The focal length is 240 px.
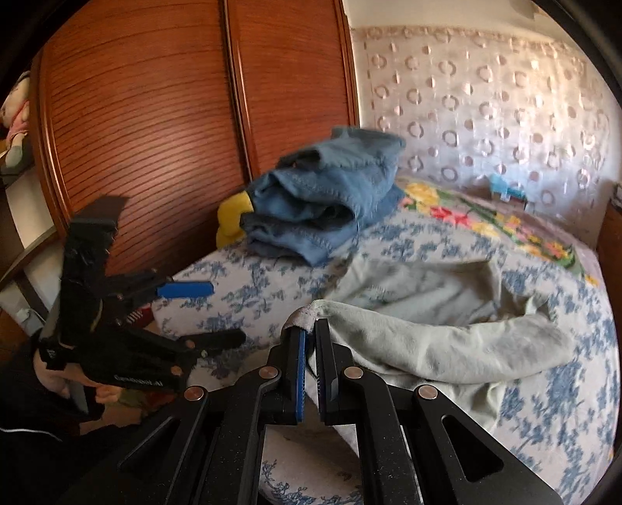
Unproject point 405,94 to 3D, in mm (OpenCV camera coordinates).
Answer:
(810, -1380, 1678)

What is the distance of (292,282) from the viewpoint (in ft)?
1.040

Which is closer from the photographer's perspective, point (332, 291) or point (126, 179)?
point (332, 291)

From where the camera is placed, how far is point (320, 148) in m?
0.308

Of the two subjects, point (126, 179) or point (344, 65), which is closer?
point (126, 179)

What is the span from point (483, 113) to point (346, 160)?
6.118ft

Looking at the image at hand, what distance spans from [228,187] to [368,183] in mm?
662

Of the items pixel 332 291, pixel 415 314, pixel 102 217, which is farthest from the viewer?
pixel 332 291

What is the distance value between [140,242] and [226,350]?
2.091 ft

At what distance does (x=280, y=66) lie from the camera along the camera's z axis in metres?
0.793

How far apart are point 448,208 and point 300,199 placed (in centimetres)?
103.2

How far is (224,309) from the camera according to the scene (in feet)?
0.931

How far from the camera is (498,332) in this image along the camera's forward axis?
0.173 metres

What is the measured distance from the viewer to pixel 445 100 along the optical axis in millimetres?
1461

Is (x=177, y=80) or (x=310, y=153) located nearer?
(x=310, y=153)

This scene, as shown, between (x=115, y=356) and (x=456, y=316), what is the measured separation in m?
0.307

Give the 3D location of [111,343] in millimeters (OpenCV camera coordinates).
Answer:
(-131, 57, 111)

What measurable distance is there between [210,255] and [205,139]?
1.792 ft

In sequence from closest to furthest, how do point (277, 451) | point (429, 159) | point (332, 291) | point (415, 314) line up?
point (277, 451), point (415, 314), point (332, 291), point (429, 159)

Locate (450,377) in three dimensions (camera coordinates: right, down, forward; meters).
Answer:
(0.115, 0.100, 0.157)

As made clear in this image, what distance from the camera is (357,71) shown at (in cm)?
182.7

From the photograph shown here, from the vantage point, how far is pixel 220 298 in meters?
0.301

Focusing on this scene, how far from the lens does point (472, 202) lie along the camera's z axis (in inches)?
43.65
